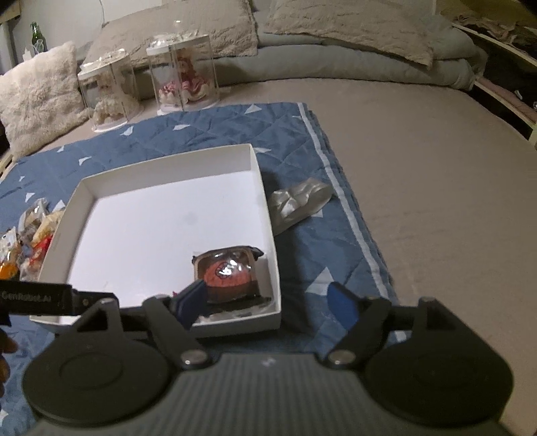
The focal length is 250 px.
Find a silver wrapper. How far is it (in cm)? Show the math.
Location: (297, 203)
Opposite edges: (289, 187), (307, 217)
Size in the image = √((307 − 289)² + (217 − 187)²) = 35 px
Real size ≈ 5.0 cm
Depth = focal length × real size ÷ size in the image = 250 × 5.0 ÷ 35 = 35.7 cm
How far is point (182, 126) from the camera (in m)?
0.52
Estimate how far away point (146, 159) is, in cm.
45.4
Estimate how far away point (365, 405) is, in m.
0.04
